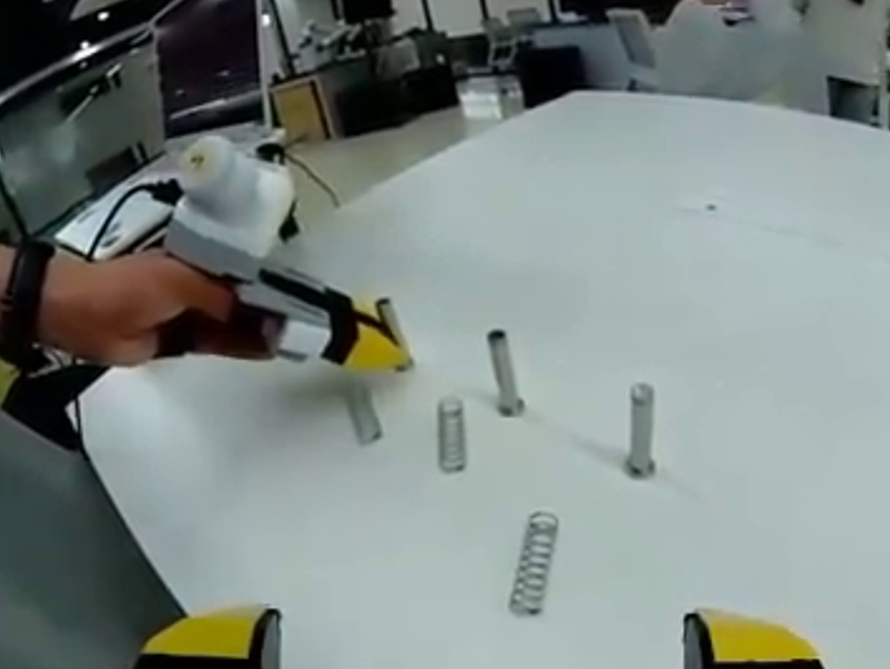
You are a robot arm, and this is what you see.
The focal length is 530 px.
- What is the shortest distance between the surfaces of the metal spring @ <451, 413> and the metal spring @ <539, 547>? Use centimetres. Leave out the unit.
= 6.1
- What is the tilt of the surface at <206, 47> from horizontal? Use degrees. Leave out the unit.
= 78
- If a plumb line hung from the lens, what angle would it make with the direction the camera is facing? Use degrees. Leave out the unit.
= 57
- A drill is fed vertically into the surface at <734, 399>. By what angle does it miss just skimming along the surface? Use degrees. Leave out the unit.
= 90
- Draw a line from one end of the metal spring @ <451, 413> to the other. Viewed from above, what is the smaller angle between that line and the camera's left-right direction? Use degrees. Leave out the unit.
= 89
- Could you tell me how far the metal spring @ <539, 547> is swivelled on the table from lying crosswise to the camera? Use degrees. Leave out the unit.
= 72
